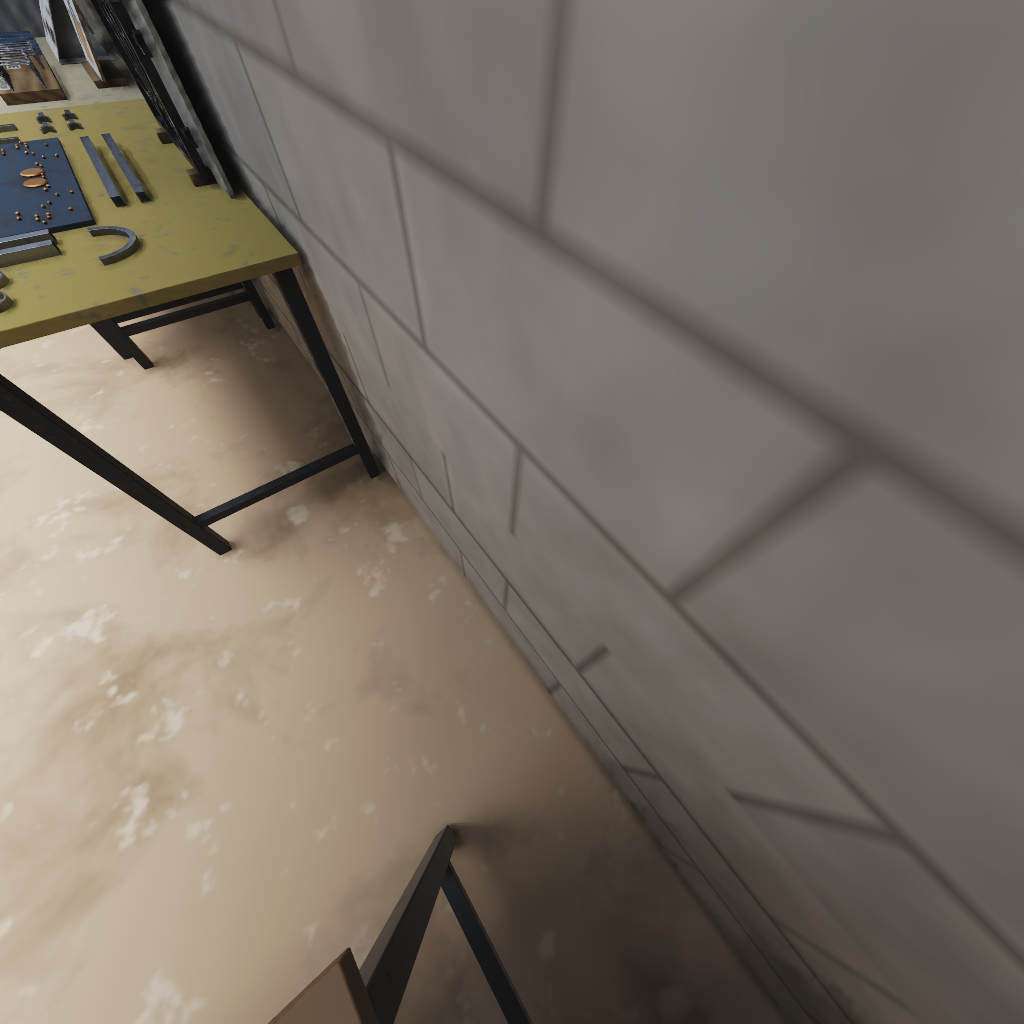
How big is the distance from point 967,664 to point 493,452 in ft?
1.442

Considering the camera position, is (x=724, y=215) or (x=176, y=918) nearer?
(x=724, y=215)

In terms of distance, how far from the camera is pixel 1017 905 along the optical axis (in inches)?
8.59

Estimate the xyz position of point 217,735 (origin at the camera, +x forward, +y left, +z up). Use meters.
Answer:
(1.013, 0.802, -0.608)

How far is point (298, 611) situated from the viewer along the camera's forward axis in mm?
1193

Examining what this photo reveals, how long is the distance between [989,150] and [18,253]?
1304 mm

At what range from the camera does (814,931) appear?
1.508 ft

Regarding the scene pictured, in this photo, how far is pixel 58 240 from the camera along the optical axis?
0.775 meters

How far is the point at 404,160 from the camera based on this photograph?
334 mm

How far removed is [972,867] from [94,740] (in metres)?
1.643

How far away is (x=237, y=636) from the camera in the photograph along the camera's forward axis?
45.11 inches

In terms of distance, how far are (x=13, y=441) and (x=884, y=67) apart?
2.515 metres

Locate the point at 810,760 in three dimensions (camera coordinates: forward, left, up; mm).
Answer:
(302, -242, -202)

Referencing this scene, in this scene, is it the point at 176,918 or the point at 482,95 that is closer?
the point at 482,95

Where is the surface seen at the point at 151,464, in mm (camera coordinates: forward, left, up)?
(1458, 1412, 186)

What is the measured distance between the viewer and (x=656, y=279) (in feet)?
0.664

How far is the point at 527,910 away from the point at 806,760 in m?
0.937

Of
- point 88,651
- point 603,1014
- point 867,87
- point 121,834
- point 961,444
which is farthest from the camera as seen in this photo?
point 88,651

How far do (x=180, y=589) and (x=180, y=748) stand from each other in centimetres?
47.9

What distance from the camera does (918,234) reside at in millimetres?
123

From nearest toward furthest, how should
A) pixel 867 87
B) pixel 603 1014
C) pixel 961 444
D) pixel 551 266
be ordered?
pixel 867 87, pixel 961 444, pixel 551 266, pixel 603 1014

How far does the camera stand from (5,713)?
1017mm

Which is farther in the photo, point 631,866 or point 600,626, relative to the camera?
point 631,866
